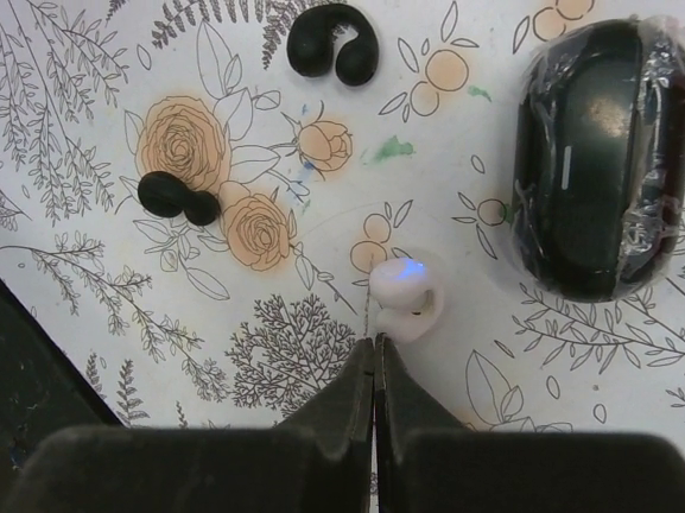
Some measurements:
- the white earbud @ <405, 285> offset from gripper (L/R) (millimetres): 9 right
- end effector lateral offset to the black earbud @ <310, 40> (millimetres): 19 left
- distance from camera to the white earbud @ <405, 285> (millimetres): 141
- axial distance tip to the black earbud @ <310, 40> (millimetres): 60
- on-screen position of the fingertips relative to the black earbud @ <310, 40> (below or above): below
